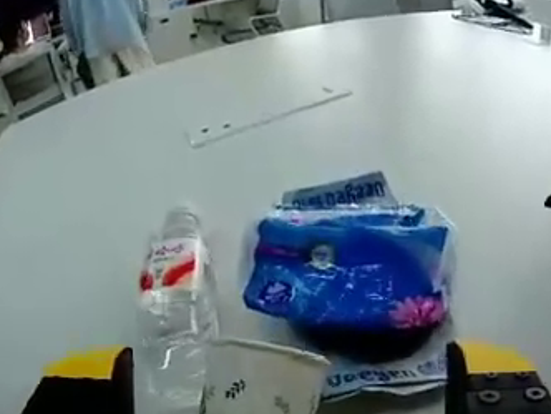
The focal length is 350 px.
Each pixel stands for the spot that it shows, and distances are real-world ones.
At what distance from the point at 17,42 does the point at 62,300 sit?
9.010 ft

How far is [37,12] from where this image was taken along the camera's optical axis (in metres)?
2.150

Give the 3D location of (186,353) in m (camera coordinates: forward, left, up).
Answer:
(0.200, 0.056, -0.091)

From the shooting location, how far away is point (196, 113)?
0.582 metres

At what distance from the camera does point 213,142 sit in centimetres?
48.7

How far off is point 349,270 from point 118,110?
0.634 m

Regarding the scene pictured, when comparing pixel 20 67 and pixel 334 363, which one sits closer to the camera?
pixel 334 363

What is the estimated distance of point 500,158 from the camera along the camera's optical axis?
14.72 inches

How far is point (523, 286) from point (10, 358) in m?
0.459

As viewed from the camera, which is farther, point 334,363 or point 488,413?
point 334,363

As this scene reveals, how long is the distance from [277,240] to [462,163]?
10.80 inches

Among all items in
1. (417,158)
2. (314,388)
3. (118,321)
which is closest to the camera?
(314,388)

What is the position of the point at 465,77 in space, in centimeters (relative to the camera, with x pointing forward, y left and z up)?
(60.4, -38.7, 26.3)

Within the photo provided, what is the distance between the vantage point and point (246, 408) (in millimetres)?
139

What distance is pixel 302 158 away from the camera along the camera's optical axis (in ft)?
1.385

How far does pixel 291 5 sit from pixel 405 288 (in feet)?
14.667

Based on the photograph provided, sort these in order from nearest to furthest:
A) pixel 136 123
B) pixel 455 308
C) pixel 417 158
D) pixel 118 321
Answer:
1. pixel 455 308
2. pixel 118 321
3. pixel 417 158
4. pixel 136 123

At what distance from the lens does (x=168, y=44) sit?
284.9cm

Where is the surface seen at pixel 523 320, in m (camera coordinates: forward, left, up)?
(0.209, -0.189, -0.089)

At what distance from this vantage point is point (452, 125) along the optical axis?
0.451 m

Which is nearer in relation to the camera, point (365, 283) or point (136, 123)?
point (365, 283)

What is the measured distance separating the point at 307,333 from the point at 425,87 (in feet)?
1.708

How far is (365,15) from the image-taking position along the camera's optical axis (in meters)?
3.072
